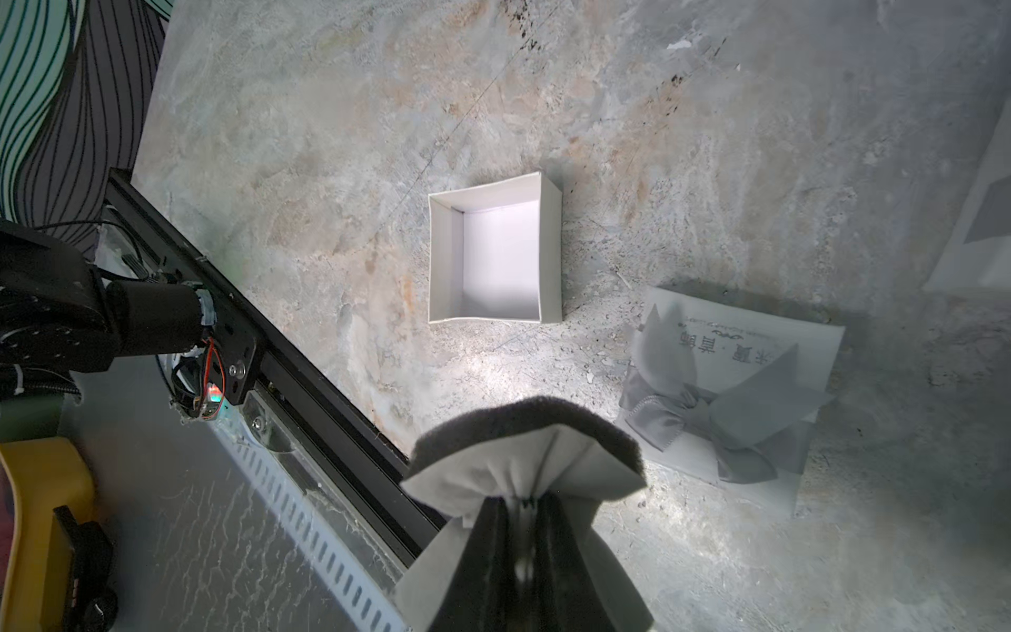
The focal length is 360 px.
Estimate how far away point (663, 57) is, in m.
0.188
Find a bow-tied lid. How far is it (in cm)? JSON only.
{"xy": [727, 383], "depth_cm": 14.9}
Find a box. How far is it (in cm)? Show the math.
Pixel: (446, 257)
Endpoints: (430, 247), (561, 247)
Apparent size = 561 − 430 = 131 px
True size ≈ 8.4 cm
Depth = focal length × true size / apparent size = 360 × 8.4 / 131 = 23.1 cm
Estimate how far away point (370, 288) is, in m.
0.272
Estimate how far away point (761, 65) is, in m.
0.170
